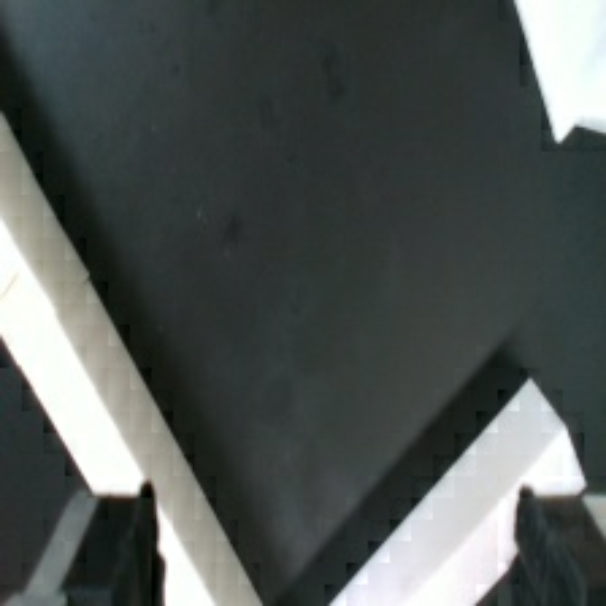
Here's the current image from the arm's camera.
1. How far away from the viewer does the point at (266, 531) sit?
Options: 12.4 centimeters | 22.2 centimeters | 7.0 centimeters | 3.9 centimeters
22.2 centimeters
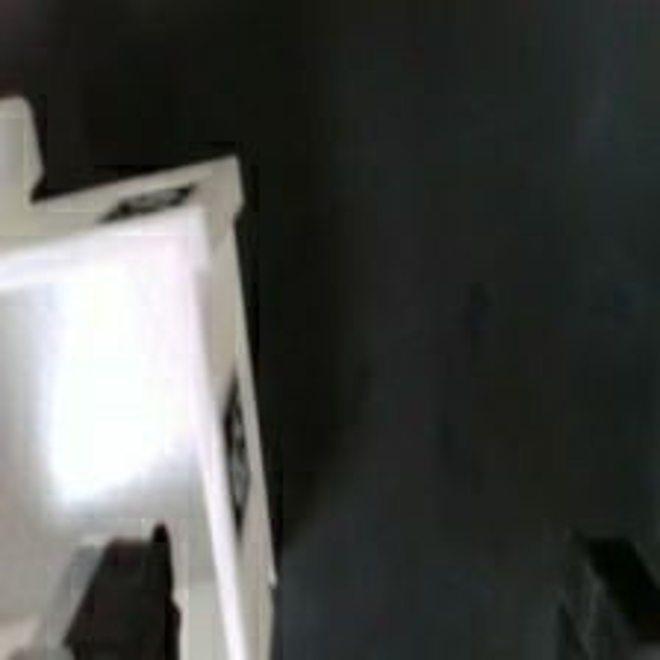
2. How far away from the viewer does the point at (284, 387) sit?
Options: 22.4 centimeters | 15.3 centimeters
15.3 centimeters
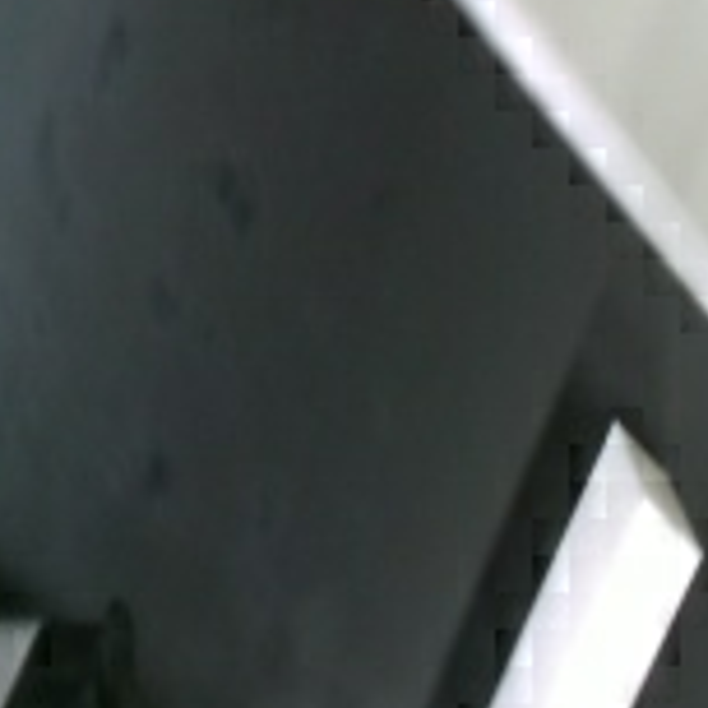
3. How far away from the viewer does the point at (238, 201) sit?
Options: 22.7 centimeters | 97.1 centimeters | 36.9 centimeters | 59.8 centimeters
22.7 centimeters
